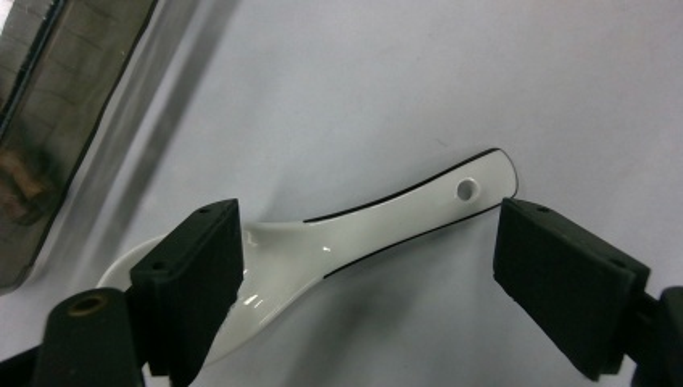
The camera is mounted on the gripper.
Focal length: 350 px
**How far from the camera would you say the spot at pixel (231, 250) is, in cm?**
around 8.4 centimeters

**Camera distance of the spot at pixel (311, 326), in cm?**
around 11.7 centimeters

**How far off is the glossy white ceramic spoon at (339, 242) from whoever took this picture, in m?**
around 0.108 meters

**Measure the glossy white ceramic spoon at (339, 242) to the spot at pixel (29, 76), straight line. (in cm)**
around 9.0 centimeters

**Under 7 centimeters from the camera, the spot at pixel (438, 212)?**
no

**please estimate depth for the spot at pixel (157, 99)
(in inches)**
around 4.6 inches

